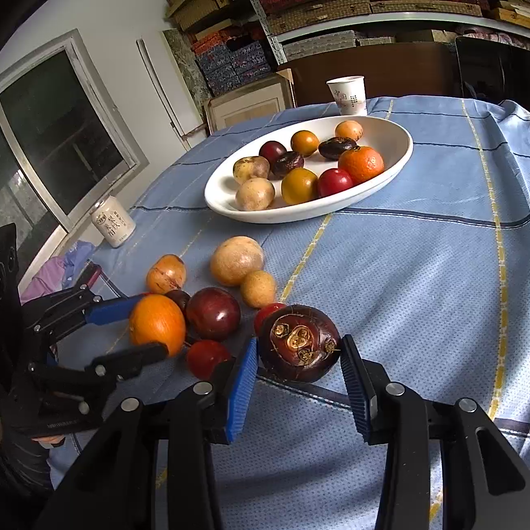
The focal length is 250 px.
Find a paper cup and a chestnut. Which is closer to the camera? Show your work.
Paper cup: pixel (349, 94), depth: about 36.9 cm
Chestnut: pixel (297, 339), depth: about 11.4 cm
Comparison: 11.4 < 36.9
Closer: chestnut
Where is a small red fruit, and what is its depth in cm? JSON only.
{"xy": [335, 179], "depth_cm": 20.2}
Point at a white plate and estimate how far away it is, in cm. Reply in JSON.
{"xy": [392, 140], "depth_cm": 26.2}
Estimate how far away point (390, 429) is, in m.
0.07
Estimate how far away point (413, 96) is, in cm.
40.7
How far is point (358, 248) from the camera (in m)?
0.20
